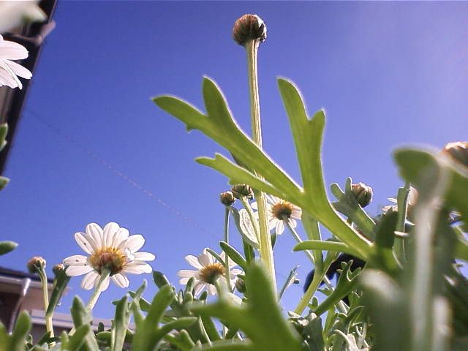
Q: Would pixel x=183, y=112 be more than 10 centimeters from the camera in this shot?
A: Yes
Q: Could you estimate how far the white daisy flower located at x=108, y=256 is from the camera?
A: The camera sees the white daisy flower located at x=108, y=256 at a depth of 28.6 centimeters.
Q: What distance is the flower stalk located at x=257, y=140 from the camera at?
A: Looking through the camera, the flower stalk located at x=257, y=140 is about 24.2 centimeters away.
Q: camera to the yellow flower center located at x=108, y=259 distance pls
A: The scene depth at the yellow flower center located at x=108, y=259 is 28.6 centimeters.
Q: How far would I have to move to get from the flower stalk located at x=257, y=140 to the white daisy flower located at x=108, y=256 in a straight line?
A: distance from the flower stalk located at x=257, y=140 to the white daisy flower located at x=108, y=256 is roughly 7.6 centimeters
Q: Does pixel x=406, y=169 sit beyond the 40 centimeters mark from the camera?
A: No
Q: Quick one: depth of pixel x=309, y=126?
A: Pixel x=309, y=126 has a depth from the camera of 18.7 centimeters.
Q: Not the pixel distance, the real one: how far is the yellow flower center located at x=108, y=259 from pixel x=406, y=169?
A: The distance from the yellow flower center located at x=108, y=259 to pixel x=406, y=169 is 15.5 centimeters.
